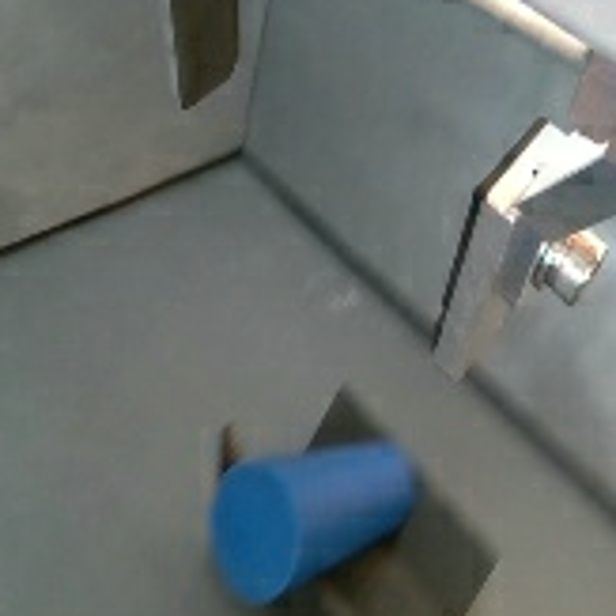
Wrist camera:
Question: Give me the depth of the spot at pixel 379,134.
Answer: 534 mm

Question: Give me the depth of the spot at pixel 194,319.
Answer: 450 mm

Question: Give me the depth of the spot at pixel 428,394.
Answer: 447 mm

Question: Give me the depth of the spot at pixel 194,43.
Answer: 140 mm

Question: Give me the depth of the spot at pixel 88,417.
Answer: 378 mm

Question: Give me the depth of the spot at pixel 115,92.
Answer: 508 mm

